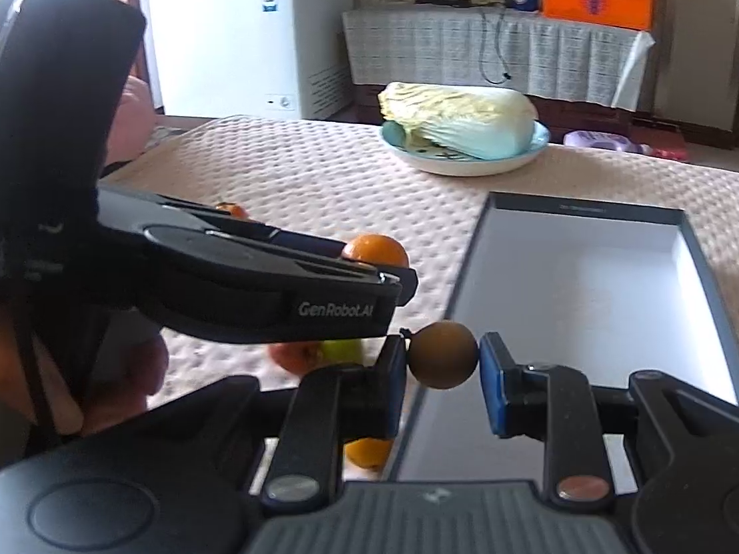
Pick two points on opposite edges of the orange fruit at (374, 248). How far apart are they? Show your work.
Actual size ≈ 3.0 cm
Edges: (345, 245), (405, 252)
Size in pixels = √((405 - 345)² + (252 - 245)²) = 60 px
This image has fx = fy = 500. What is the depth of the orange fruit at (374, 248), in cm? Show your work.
Depth = focal length × actual size / size in pixels = 500 × 3.0 / 60 = 25.0 cm
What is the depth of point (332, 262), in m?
0.159
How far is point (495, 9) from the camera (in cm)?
190.7
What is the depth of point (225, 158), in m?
0.606
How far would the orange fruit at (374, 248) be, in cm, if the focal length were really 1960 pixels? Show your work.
Depth = focal length × actual size / size in pixels = 1960 × 3.0 / 60 = 98.0 cm
